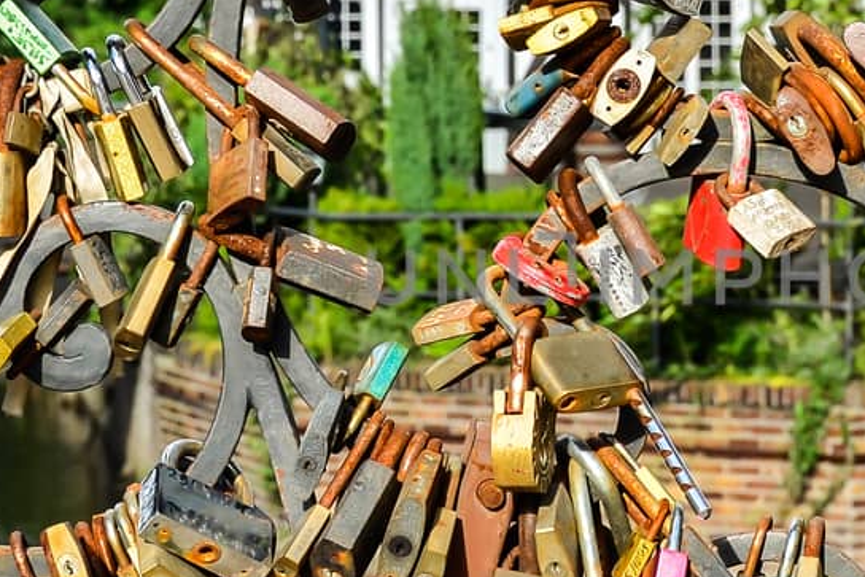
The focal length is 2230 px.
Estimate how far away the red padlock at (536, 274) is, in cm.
214.8
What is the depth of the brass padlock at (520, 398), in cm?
209.8
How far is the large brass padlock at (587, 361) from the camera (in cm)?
211.3
